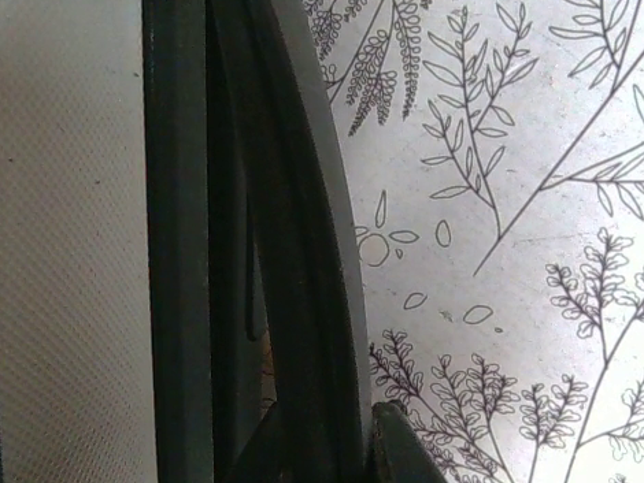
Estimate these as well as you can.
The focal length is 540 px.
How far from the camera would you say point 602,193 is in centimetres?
roughly 11.4 cm

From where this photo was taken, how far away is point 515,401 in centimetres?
roughly 12.6 cm

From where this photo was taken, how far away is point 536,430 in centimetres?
roughly 12.5 cm

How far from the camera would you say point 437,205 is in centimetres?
roughly 12.7 cm

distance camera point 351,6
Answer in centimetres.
roughly 12.8 cm

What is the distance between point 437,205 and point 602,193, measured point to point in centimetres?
roughly 3.5 cm

